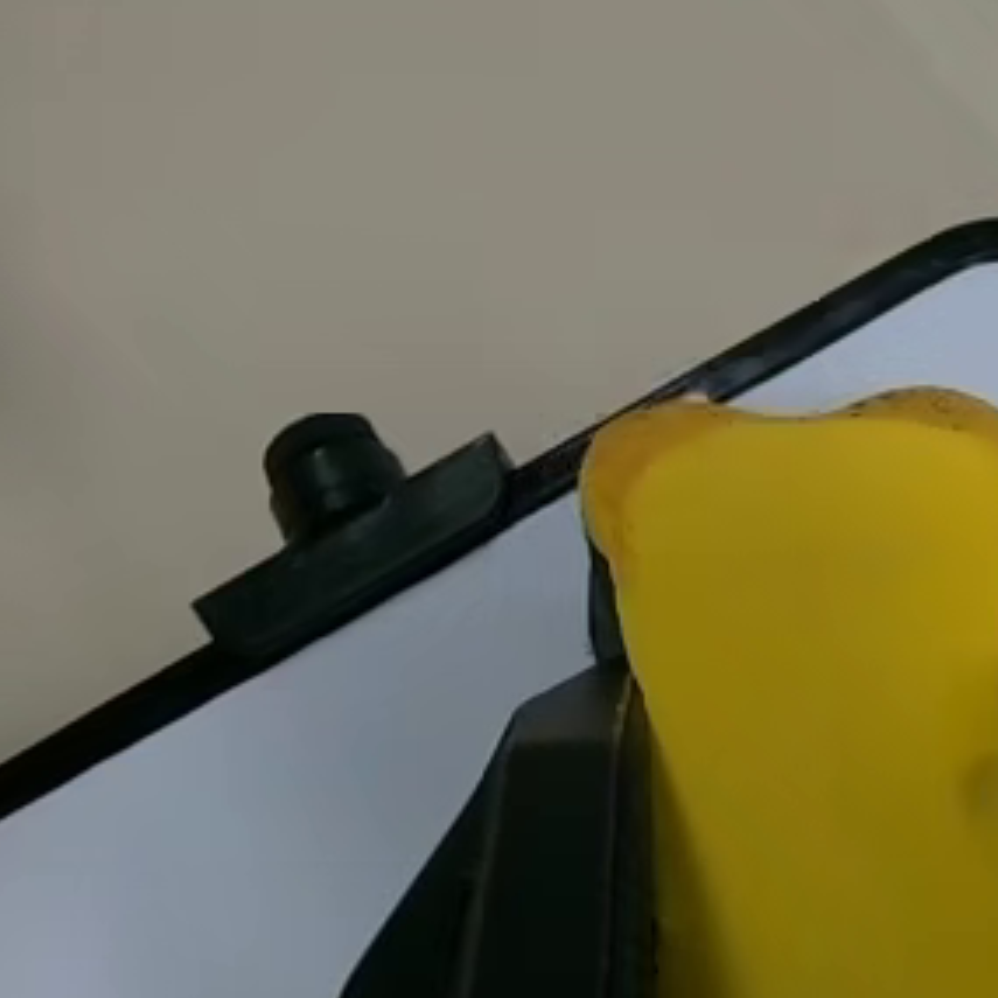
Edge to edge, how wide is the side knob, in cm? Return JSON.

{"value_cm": 1.2}

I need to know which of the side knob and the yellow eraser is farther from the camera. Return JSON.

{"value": "side knob"}

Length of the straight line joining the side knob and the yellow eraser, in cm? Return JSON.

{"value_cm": 6.3}

